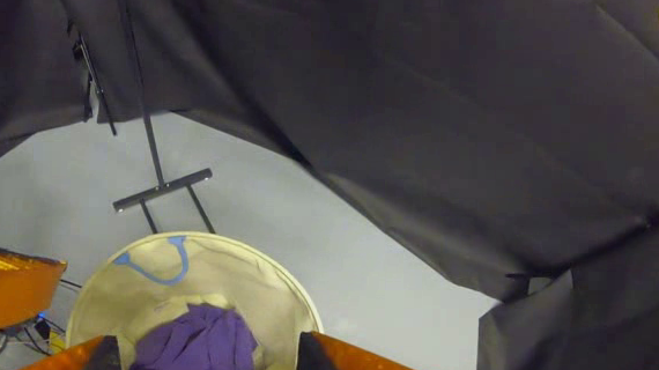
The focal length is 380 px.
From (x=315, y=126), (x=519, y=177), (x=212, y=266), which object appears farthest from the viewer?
(x=315, y=126)

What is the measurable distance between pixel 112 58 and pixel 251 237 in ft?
2.391

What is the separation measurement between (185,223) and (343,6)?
2.581ft

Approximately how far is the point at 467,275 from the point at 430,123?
598 mm

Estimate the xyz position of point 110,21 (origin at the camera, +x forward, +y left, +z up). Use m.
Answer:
(0.777, 0.552, 0.514)

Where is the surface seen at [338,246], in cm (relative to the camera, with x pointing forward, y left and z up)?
(106.2, -3.1, -20.0)

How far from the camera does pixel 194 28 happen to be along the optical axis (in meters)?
0.767

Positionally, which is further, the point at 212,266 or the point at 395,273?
the point at 395,273

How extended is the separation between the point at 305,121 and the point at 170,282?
0.512m

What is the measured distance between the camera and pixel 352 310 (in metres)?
0.978

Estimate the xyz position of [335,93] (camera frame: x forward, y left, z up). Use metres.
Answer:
(0.776, -0.022, 0.220)

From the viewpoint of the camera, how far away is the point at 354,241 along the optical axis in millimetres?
1081

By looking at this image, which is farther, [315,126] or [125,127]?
[125,127]

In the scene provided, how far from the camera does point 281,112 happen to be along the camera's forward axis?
877 millimetres

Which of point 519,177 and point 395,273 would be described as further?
point 395,273

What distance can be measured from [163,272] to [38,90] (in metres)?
0.850

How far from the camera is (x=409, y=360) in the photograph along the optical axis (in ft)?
3.076

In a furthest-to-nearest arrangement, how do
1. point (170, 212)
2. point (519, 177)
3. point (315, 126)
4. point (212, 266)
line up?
point (170, 212) > point (315, 126) > point (519, 177) > point (212, 266)

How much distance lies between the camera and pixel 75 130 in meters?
1.108

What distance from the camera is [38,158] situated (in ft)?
3.343

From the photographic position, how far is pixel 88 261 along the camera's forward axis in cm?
89.0

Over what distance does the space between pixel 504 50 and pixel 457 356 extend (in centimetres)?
92.1

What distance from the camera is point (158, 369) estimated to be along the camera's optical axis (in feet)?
1.985
